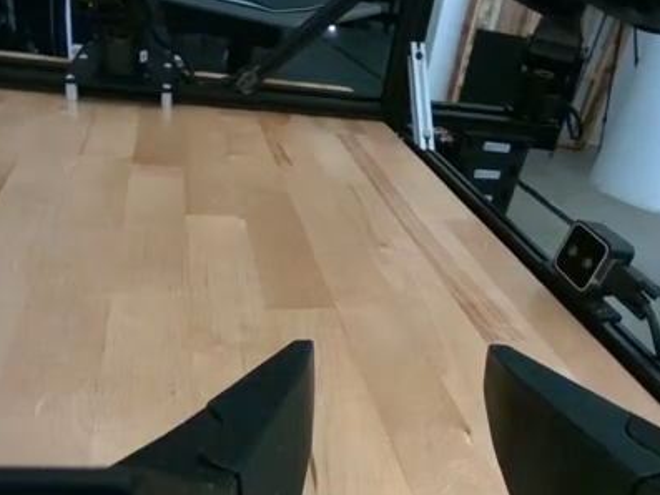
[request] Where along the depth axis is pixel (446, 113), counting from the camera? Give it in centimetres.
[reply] 77.4 centimetres
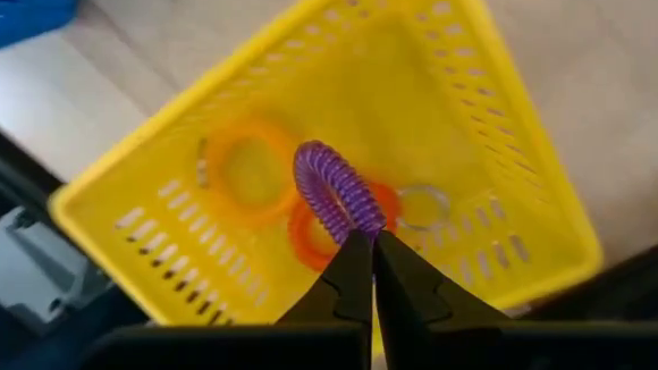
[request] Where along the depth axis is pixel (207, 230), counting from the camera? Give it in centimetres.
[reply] 17.9 centimetres
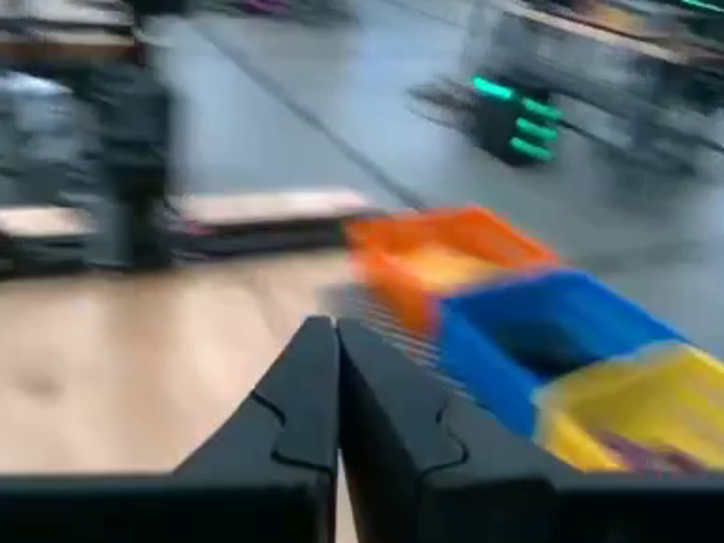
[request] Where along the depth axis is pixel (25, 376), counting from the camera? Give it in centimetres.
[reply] 56.7 centimetres
